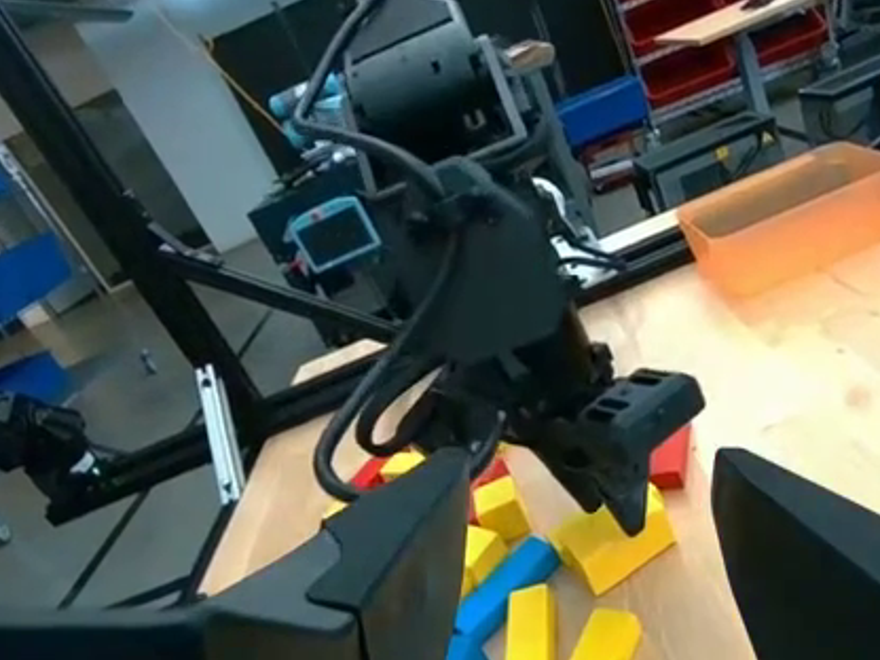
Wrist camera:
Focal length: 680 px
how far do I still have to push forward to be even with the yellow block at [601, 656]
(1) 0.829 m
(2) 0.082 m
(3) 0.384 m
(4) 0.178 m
(4) 0.178 m
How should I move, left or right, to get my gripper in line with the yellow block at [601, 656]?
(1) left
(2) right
(2) right
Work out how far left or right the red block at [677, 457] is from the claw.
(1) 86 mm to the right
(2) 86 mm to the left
(1) 86 mm to the right
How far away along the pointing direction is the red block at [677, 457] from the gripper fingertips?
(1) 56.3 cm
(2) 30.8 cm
(2) 30.8 cm
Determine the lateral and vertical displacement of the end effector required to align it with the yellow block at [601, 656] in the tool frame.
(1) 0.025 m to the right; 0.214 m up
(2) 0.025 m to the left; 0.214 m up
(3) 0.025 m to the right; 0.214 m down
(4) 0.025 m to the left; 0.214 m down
(3) 0.025 m to the right; 0.214 m down
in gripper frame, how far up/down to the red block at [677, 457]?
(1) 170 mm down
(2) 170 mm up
(1) 170 mm down
